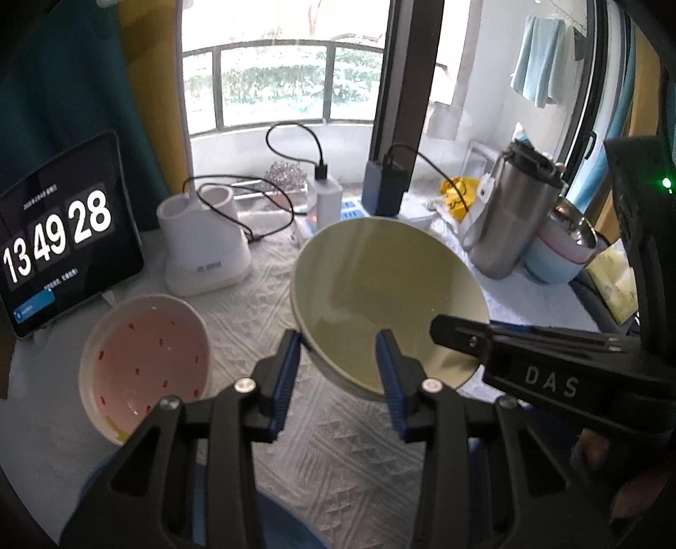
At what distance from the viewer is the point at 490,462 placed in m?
0.053

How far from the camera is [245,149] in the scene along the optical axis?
1.519 m

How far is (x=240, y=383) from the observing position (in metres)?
0.078

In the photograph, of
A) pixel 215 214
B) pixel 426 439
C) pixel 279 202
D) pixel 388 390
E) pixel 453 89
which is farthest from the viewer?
pixel 453 89

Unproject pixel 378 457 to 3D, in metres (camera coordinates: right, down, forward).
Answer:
(0.032, 0.137, 0.154)

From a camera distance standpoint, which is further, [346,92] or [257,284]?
[346,92]

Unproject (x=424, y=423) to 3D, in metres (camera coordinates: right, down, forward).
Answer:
(0.027, 0.045, 0.065)

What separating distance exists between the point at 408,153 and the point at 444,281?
1.134ft

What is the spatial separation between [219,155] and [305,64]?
84.9 cm

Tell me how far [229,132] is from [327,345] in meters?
1.740

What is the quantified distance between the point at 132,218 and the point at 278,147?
1.589 meters

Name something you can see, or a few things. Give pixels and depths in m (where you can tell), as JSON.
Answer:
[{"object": "clock", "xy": [59, 237]}, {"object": "large pale yellow bowl", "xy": [380, 287], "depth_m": 0.195}, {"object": "white holder", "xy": [203, 254], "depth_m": 0.255}]

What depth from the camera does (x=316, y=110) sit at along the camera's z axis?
5.247ft

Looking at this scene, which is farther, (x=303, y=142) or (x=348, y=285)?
(x=303, y=142)

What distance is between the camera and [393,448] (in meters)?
0.160

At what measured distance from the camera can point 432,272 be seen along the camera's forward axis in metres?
0.182

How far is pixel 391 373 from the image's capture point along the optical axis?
8.9cm

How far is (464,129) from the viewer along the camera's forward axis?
1853mm
